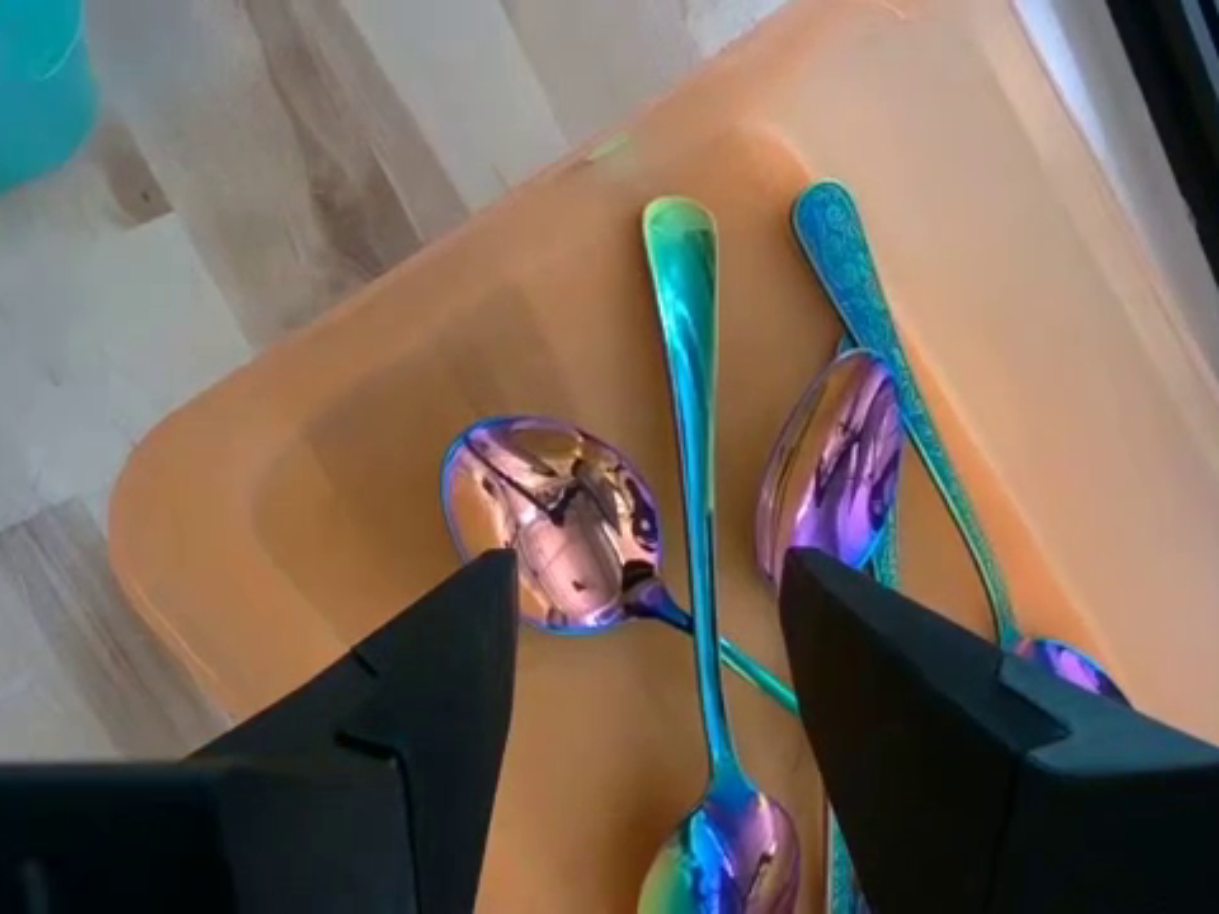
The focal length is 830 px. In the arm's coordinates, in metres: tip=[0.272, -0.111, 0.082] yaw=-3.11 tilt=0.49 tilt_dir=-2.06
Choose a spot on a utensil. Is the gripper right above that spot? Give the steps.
Utensil: at (549, 496)
Where the gripper would land: (570, 563)
Offset right in the image ≈ -0.005 m
Offset up in the image ≈ 0.014 m
Image right, in the arm's axes = (cos(yaw), sin(yaw)) = (cos(-3.11), sin(-3.11)) = (-1.000, -0.032)
Image up, in the arm's axes = (-sin(yaw), cos(yaw)) = (0.032, -1.000)
Move = offset right × image right + offset up × image up = -0.005 × (-1.000, -0.032) + 0.014 × (0.032, -1.000) = (0.005, -0.014) m
New position = tip + move = (0.272, -0.111) + (0.005, -0.014) = (0.277, -0.125) m
Length of the move = √(0.005² + (-0.014)²) = 0.015 m
Lined up (within 0.02 m)? 0.015 < 0.02, so yes
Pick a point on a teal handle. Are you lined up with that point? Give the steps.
Teal handle: at (831, 237)
Where the gripper would land: (570, 563)
Offset right in the image ≈ 0.075 m
Offset up in the image ≈ 0.082 m
Image right, in the arm's axes = (cos(yaw), sin(yaw)) = (cos(-3.11), sin(-3.11)) = (-1.000, -0.032)
Image up, in the arm's axes = (-sin(yaw), cos(yaw)) = (0.032, -1.000)
Move = offset right × image right + offset up × image up = 0.075 × (-1.000, -0.032) + 0.082 × (0.032, -1.000) = (-0.072, -0.084) m
New position = tip + move = (0.272, -0.111) + (-0.072, -0.084) = (0.200, -0.195) m
Length of the move = √((-0.072)² + (-0.084)²) = 0.111 m
Lined up (within 0.02 m)? 0.111 ≥ 0.02, so no
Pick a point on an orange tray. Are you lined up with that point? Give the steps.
Orange tray: at (278, 521)
Where the gripper would land: (570, 563)
Offset right in the image ≈ -0.059 m
Offset up in the image ≈ 0.008 m
Image right, in the arm's axes = (cos(yaw), sin(yaw)) = (cos(-3.11), sin(-3.11)) = (-1.000, -0.032)
Image up, in the arm's axes = (-sin(yaw), cos(yaw)) = (0.032, -1.000)
Move = offset right × image right + offset up × image up = -0.059 × (-1.000, -0.032) + 0.008 × (0.032, -1.000) = (0.059, -0.006) m
New position = tip + move = (0.272, -0.111) + (0.059, -0.006) = (0.331, -0.117) m
Length of the move = √(0.059² + (-0.006)²) = 0.059 m
Lined up (within 0.02 m)? 0.059 ≥ 0.02, so no
